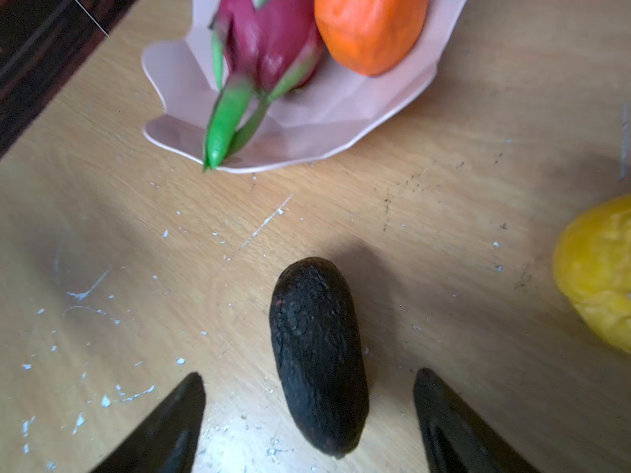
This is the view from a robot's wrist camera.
- measured depth of the point at (x=308, y=121): 0.229 m.
- the point at (x=430, y=130) range from camera: 0.204 m.
- camera-to-point at (x=204, y=324) distance: 0.197 m.
- nearest pick (the point at (x=323, y=384), the point at (x=250, y=405)): The point at (x=323, y=384).
- depth of the point at (x=287, y=343): 0.135 m.
